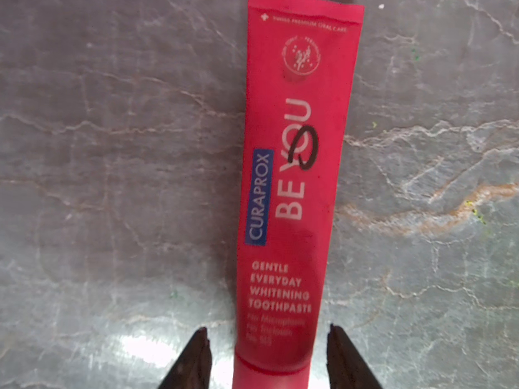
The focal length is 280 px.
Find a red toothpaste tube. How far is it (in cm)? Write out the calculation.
Position in the image: (303, 36)
Edge pixels: (240, 210), (332, 223)
Span in the image = √((332 − 240)² + (223 − 210)²) = 93 px
True span ≈ 3.4 cm
Distance from the camera = focal length × true span ÷ span in the image = 280 × 3.4 ÷ 93 = 10.2 cm
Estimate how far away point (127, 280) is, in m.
0.115
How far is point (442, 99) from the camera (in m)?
0.124
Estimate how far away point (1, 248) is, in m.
0.110
